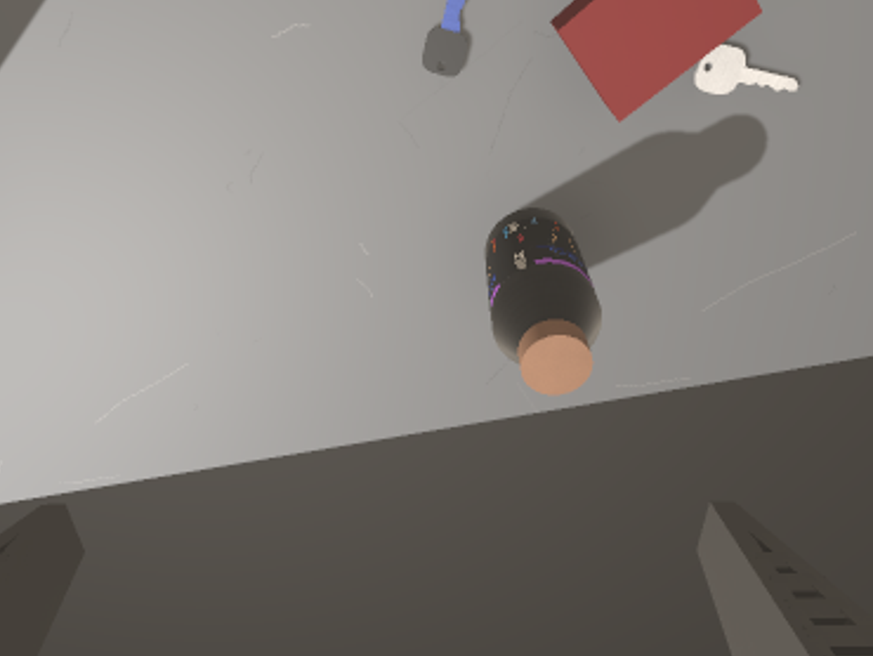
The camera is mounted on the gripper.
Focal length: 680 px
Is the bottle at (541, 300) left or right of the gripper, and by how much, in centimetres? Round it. Approximately 5 cm right.
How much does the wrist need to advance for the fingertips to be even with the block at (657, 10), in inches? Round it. The block at (657, 10) is 9 in ahead.
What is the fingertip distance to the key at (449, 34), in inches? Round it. Distance is 11 in.
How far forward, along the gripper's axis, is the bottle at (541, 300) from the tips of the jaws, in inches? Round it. Looks like 7 in.
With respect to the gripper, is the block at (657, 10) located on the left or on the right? That's right.
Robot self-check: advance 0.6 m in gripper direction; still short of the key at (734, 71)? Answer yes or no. no
